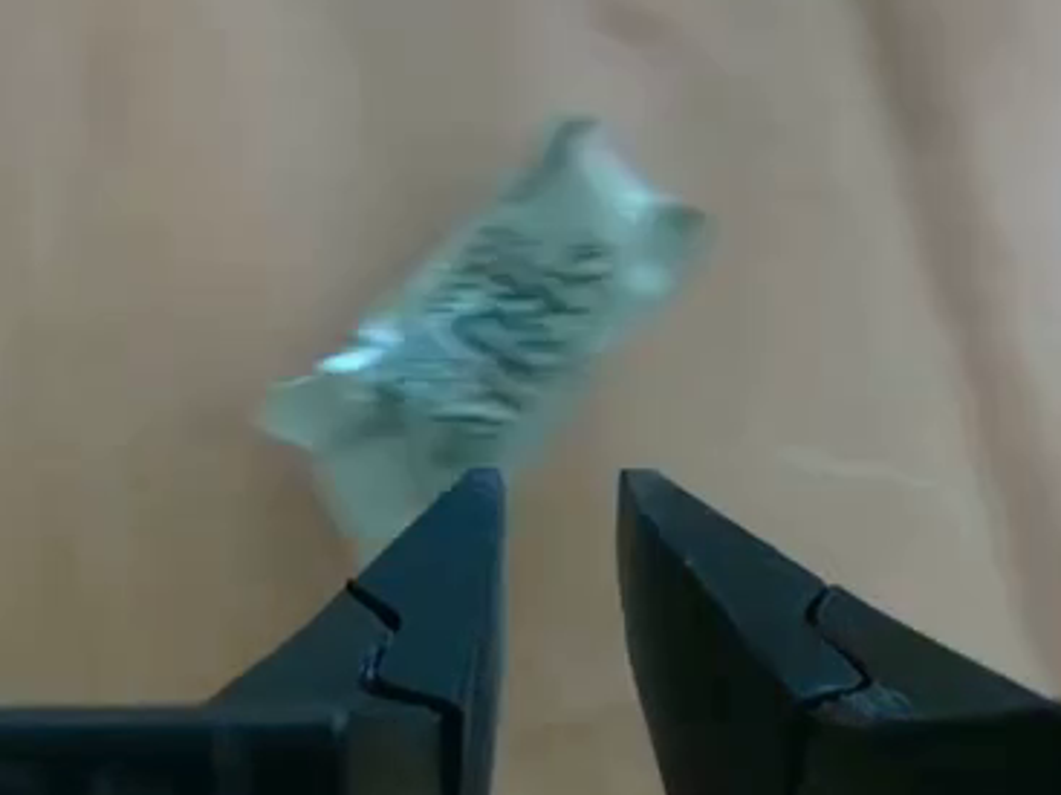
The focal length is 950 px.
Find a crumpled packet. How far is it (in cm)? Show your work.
Pixel: (484, 328)
Opposite edges: (321, 496), (655, 188)
Size in the image = sqrt((655 - 321)**2 + (496 - 188)**2) = 454 px
Actual size ~ 5.9 cm
Distance from the camera = focal length * actual size / size in the image = 950 * 5.9 / 454 = 12.3 cm
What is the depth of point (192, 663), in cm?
11.2
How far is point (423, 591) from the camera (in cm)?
7.5
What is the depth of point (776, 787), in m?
0.062
